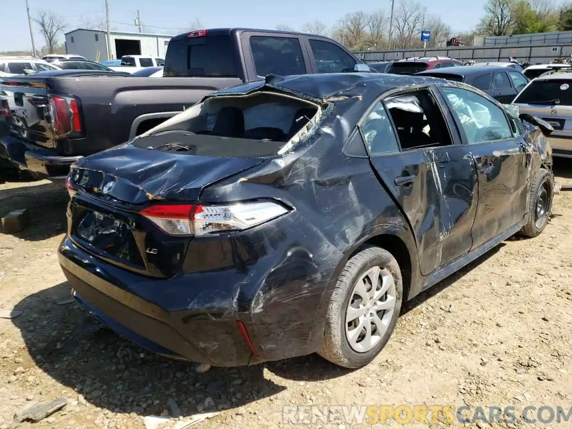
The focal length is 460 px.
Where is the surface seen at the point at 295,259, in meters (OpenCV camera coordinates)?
(0.04, 0.21, 2.18)

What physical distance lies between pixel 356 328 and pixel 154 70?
333 inches

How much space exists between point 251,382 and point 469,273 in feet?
7.71

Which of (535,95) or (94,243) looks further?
(535,95)

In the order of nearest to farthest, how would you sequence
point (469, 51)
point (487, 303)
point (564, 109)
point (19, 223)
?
point (487, 303), point (19, 223), point (564, 109), point (469, 51)

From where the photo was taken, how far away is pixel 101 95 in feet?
14.3

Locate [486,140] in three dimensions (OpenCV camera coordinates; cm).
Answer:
(164, -60, 370)

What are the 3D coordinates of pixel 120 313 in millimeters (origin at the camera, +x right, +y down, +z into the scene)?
(-847, 508, 2345)

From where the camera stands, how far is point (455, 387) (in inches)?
102

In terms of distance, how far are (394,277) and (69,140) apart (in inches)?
128

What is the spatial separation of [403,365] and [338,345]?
591 mm

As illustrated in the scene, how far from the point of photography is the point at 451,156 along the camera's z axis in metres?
3.20

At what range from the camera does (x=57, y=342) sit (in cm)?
301

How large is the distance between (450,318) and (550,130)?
9.56ft

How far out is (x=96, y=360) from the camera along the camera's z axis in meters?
2.82

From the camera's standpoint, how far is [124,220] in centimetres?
229

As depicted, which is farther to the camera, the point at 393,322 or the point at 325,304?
the point at 393,322

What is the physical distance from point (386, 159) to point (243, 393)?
1.58 m

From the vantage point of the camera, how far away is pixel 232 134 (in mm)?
3069

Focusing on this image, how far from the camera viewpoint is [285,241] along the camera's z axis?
2166 millimetres

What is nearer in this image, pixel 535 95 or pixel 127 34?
pixel 535 95

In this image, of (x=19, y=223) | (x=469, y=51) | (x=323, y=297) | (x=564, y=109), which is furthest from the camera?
(x=469, y=51)

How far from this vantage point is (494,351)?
2901 mm
